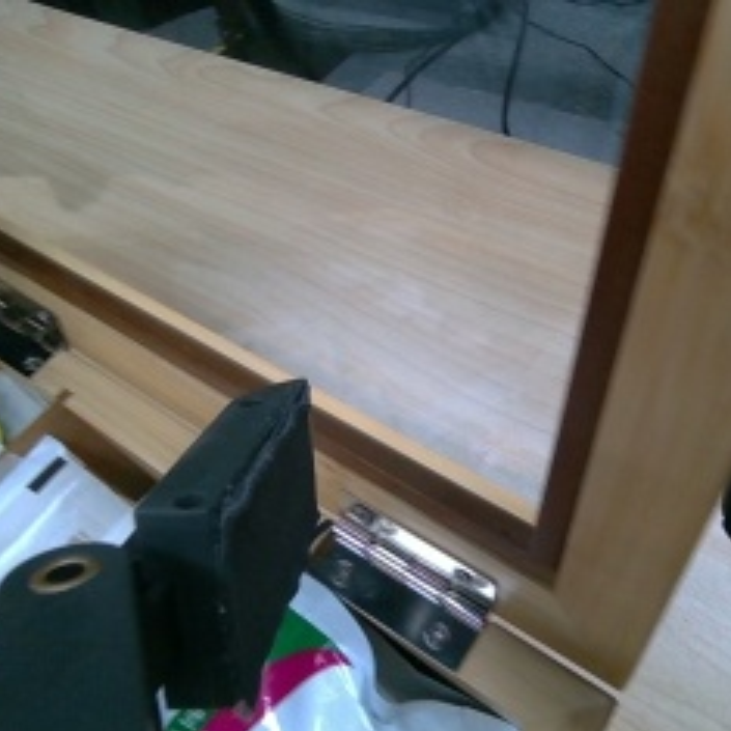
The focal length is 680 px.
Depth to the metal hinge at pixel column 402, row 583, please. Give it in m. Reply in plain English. From where the picture was taken, the metal hinge at pixel column 402, row 583 is about 0.135 m away.
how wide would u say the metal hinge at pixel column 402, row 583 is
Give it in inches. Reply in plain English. Measured across, the metal hinge at pixel column 402, row 583 comes to 0.7 in.
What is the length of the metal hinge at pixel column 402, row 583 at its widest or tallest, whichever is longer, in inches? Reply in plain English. End to end, the metal hinge at pixel column 402, row 583 spans about 1.4 in.
